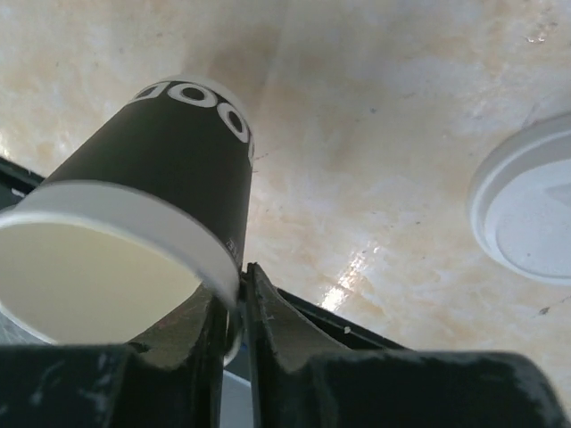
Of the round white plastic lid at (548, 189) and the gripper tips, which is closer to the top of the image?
The round white plastic lid at (548, 189).
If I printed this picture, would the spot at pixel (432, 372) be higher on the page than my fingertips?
No.
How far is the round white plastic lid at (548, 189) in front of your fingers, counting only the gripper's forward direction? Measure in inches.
Roughly 1.5 inches.
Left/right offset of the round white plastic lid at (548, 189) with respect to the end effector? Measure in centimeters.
Right by 13.8 centimeters.
